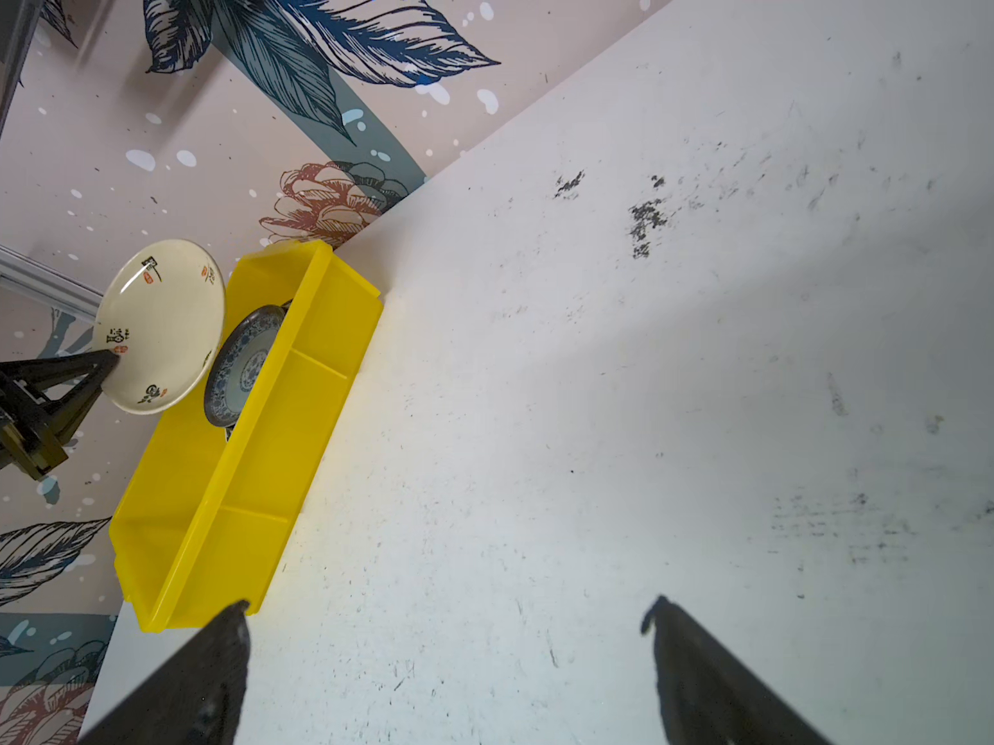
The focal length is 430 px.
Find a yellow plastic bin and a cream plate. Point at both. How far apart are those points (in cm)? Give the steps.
Yellow plastic bin: at (207, 511), depth ≈ 37.9 cm
Cream plate: at (160, 308), depth ≈ 41.7 cm
Difference across the image ≈ 18.5 cm
Depth difference = 41.7 − 37.9 = 3.8 cm
Distance = √(difference across the image² + depth difference²) = √(18.5² + 3.8²) = 18.9 cm
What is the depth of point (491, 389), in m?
0.35
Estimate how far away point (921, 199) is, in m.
0.21
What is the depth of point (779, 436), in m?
0.22
